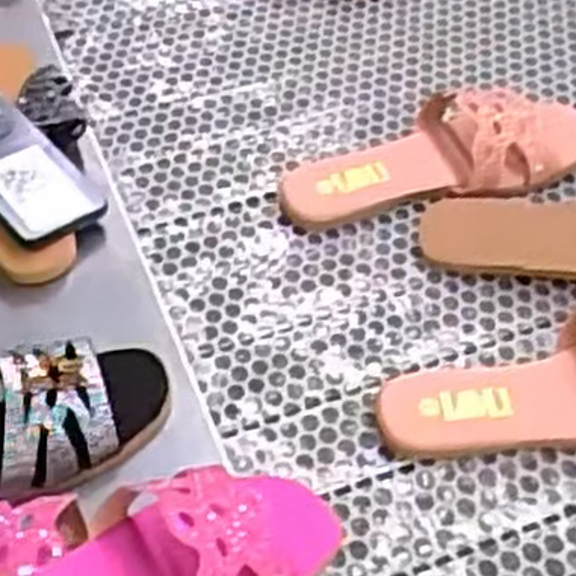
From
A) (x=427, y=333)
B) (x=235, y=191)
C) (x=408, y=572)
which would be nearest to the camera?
(x=408, y=572)

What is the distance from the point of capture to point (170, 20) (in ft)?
3.389

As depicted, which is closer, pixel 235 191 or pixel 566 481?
pixel 566 481

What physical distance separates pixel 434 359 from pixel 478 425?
7.2 centimetres

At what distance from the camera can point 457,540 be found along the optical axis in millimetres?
719

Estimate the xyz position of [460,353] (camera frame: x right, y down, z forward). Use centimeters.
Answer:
(12.3, 4.6, 80.5)

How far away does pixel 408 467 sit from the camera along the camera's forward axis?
747 millimetres

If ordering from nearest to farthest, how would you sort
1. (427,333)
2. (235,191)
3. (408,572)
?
(408,572)
(427,333)
(235,191)

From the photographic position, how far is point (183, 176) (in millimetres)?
909

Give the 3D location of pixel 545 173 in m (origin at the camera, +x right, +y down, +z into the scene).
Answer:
(0.203, -0.092, 0.883)

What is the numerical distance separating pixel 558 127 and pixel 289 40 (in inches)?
10.12

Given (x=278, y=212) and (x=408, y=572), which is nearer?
(x=408, y=572)

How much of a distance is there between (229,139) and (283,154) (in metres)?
0.049

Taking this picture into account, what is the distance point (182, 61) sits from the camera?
998 millimetres

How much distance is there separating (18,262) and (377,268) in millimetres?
272

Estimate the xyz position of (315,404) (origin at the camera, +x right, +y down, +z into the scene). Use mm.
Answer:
(19, 81, 780)

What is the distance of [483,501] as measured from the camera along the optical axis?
735 mm

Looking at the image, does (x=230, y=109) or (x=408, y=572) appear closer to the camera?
(x=408, y=572)

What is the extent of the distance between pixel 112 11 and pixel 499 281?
47.4 centimetres

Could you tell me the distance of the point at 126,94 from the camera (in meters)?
0.974

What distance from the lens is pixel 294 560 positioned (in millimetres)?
674

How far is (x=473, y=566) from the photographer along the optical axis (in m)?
0.710

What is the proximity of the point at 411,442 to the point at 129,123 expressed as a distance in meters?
0.388
